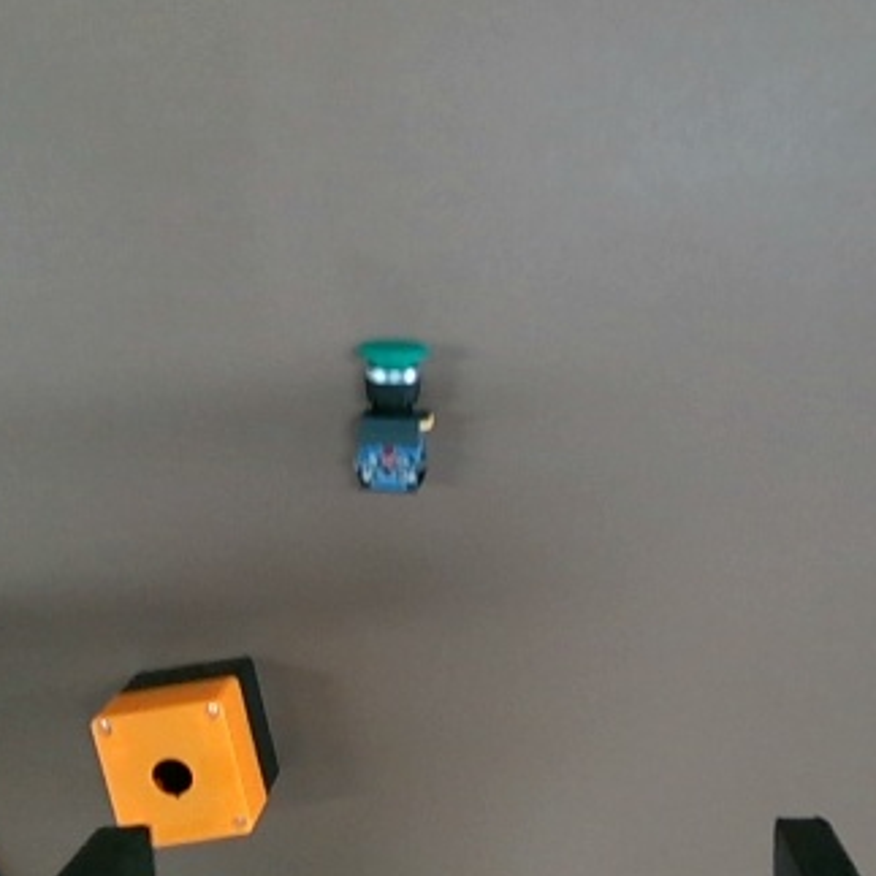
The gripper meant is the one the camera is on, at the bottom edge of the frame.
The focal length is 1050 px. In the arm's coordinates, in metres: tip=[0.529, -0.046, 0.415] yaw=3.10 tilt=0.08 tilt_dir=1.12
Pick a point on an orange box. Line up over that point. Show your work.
Orange box: at (183, 739)
Spot straight below the gripper: (531, 421)
Gap right in the image: about -0.186 m
Gap up in the image: about -0.160 m
Image right, in the arm's axes = (cos(yaw), sin(yaw)) = (cos(3.10), sin(3.10)) = (-0.999, 0.042)
Image up, in the arm's axes = (-sin(yaw), cos(yaw)) = (-0.042, -0.999)
Move = gap right * image right + gap up * image up = -0.186 * (-0.999, 0.042) + (-0.160) * (-0.042, -0.999) = (0.193, 0.152) m
New position = tip + move = (0.529, -0.046) + (0.193, 0.152) = (0.722, 0.106) m
Distance to move = sqrt(0.193^2 + 0.152^2) = 0.246 m
Lined up to begin with (within 0.02 m)? 0.246 >= 0.02, so no
